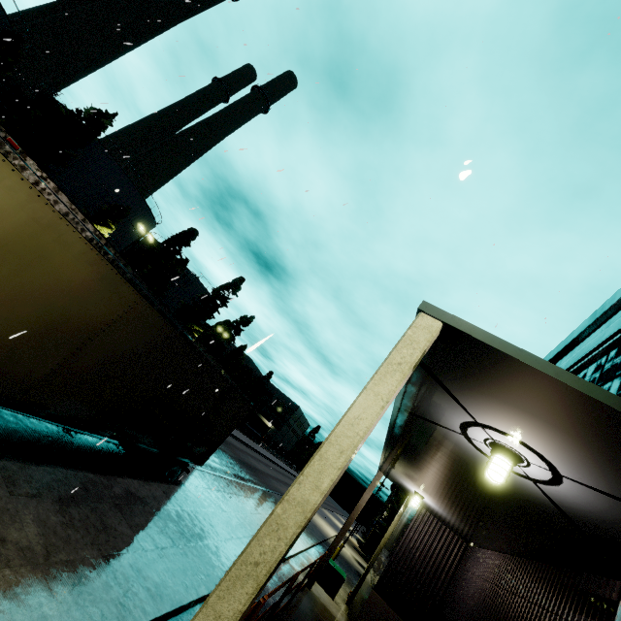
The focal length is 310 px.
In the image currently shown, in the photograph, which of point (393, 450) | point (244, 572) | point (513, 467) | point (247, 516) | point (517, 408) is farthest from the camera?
point (247, 516)

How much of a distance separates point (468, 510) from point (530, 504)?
3.67 m

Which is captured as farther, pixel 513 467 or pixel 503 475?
pixel 513 467

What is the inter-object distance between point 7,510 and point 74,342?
253 centimetres

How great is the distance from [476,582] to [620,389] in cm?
923

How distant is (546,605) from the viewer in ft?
19.4

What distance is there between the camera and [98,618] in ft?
13.8

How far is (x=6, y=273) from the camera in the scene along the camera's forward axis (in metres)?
4.12

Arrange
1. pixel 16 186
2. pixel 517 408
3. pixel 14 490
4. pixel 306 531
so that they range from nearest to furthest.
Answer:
1. pixel 517 408
2. pixel 16 186
3. pixel 14 490
4. pixel 306 531

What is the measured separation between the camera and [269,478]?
3406 centimetres

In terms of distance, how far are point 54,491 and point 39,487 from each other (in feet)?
1.01

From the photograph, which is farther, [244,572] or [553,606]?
[553,606]

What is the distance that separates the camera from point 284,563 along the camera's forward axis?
1332cm

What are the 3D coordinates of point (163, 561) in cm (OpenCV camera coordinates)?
(-303, 517, 640)

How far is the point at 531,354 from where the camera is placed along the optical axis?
2752mm

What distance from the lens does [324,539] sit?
26.0m

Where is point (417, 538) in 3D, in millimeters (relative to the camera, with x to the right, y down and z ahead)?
(4130, 8765, 11961)

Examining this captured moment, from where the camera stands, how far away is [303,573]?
553 inches

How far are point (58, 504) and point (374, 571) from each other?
553 inches

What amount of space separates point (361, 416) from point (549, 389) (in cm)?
170

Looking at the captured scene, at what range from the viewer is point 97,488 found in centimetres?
674

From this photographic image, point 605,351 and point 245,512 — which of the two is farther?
point 245,512

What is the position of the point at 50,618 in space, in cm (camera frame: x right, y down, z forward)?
(-312, 371, 373)
